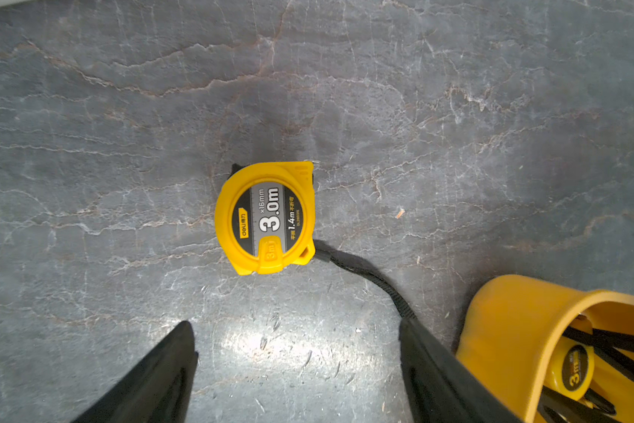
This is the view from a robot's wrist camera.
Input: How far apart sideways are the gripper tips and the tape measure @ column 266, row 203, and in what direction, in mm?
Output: 15 millimeters left
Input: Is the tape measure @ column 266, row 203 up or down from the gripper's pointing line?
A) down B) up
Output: B
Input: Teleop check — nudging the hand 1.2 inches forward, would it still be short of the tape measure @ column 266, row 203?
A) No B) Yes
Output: B
